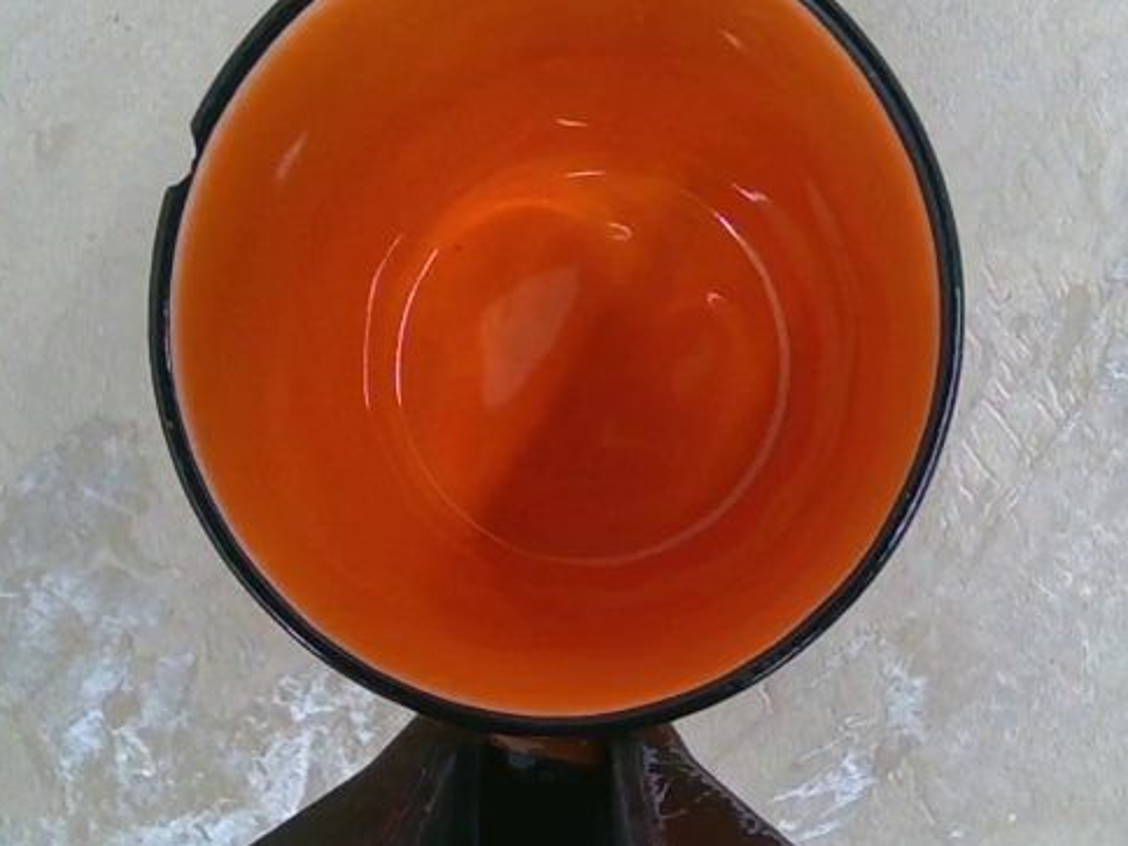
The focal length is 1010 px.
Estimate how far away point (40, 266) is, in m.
0.198
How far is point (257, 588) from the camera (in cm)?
10.6
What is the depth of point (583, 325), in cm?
15.3
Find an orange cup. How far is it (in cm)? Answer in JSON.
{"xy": [555, 287], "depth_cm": 15.2}
